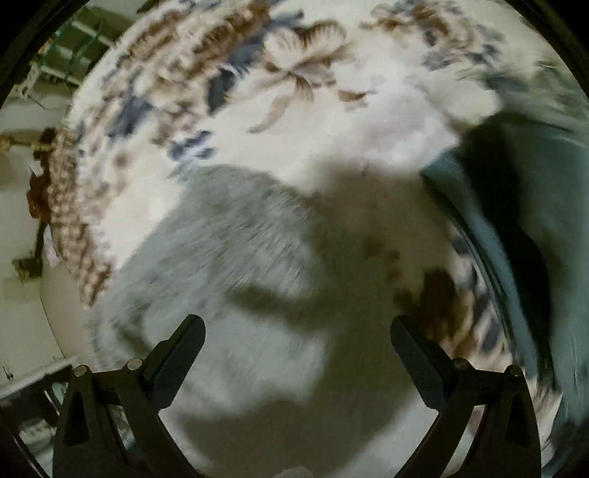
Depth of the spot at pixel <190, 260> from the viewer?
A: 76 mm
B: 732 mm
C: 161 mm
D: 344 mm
C
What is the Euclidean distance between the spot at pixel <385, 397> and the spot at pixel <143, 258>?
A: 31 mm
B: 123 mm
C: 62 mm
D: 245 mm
D
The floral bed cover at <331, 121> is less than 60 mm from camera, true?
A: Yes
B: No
B
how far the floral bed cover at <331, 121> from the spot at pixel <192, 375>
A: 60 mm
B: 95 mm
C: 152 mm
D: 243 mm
D
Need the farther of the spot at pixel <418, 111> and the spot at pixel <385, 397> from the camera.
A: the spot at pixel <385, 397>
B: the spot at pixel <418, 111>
A
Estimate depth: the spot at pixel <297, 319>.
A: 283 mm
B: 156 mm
B
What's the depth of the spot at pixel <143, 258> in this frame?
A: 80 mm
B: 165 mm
B
